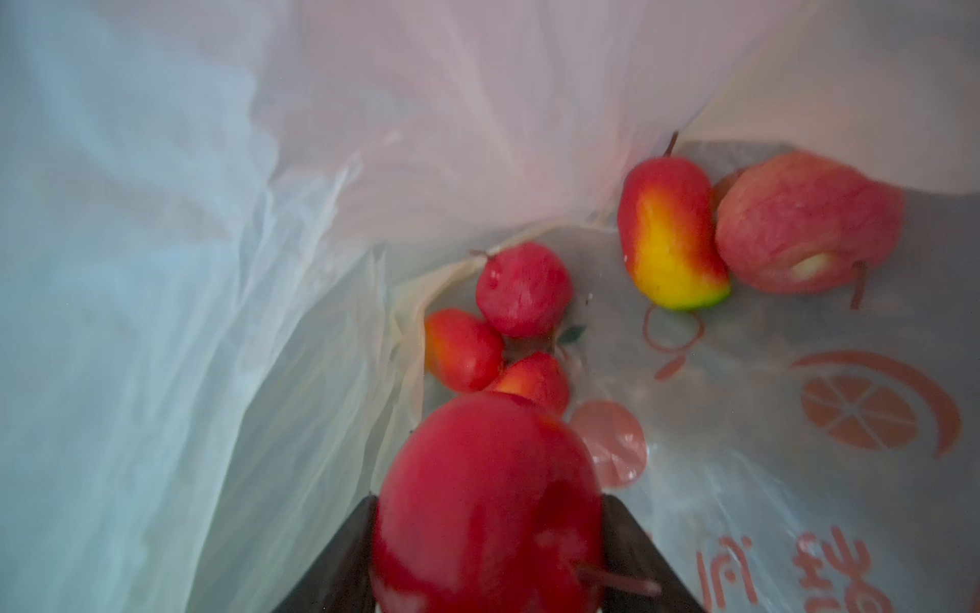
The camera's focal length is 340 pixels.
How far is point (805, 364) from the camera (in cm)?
15.7
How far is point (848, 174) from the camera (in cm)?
13.8
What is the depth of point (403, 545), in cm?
7.5
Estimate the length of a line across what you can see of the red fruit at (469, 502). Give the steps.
True size ≈ 5.5 cm
Endpoints: (378, 502), (601, 502)
Size in the image = 601 - 378 = 223 px
